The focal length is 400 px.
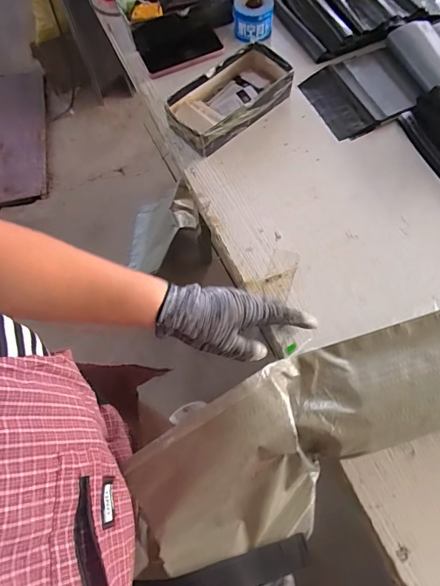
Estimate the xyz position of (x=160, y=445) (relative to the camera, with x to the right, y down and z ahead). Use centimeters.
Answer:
(-6.3, 16.2, 42.3)

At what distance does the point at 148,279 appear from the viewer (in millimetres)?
424

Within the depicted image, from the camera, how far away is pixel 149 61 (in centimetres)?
82.8

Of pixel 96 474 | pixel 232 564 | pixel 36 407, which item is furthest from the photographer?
pixel 232 564

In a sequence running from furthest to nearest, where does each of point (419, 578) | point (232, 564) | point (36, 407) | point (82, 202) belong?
point (82, 202), point (419, 578), point (232, 564), point (36, 407)

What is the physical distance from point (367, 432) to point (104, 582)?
292 mm

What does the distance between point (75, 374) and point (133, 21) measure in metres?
0.742

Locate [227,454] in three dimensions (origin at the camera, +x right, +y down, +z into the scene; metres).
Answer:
(0.008, 0.168, 0.413)

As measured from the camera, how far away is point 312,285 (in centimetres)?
62.2

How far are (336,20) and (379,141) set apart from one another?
0.988 ft

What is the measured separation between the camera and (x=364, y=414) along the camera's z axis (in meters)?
0.435

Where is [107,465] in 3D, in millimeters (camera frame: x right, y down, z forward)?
(-92, 141, 324)

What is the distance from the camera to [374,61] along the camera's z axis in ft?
2.473

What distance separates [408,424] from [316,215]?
34.2 centimetres

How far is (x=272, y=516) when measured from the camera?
44.8 centimetres

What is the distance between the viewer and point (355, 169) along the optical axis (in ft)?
2.234

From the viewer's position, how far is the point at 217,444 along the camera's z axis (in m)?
0.416

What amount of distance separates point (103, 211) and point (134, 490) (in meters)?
1.542

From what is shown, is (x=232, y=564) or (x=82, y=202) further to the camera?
(x=82, y=202)

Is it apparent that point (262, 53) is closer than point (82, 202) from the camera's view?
Yes

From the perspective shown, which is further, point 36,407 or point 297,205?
point 297,205

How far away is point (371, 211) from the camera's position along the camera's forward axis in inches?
25.51

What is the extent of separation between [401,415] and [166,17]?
2.640 feet
